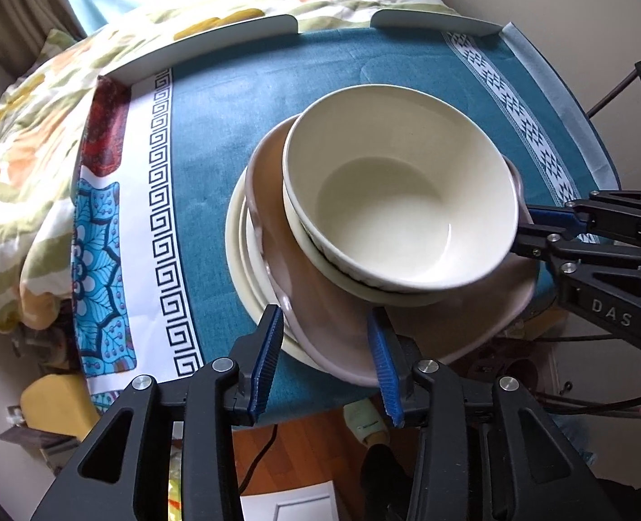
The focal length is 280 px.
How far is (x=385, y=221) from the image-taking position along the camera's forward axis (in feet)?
0.49

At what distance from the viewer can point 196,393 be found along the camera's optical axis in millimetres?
67

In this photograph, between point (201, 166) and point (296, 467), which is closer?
point (201, 166)

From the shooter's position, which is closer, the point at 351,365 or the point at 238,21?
the point at 351,365

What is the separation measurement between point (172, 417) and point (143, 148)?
26.0 centimetres

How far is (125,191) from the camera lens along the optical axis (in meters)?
0.21

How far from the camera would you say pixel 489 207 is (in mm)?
123

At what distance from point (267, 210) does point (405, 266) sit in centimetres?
7.6

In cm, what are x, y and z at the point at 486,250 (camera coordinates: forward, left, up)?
(11.4, -7.8, 0.4)

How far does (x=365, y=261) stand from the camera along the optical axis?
0.14 m

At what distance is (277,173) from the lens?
0.432 ft

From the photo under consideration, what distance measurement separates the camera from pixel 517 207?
106mm

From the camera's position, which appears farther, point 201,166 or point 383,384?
point 201,166

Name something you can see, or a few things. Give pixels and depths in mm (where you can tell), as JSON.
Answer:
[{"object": "cream bowl", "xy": [399, 192], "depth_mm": 152}, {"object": "floral quilt", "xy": [19, 147]}, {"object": "wavy pink plate", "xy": [462, 323], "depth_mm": 122}, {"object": "teal patterned cloth", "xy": [236, 102], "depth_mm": 240}]

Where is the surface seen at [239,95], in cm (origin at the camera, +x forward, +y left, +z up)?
(24.2, 8.5, 16.8)

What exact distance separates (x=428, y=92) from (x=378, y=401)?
858 mm

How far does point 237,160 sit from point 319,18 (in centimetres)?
59.0

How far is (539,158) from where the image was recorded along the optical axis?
0.799ft
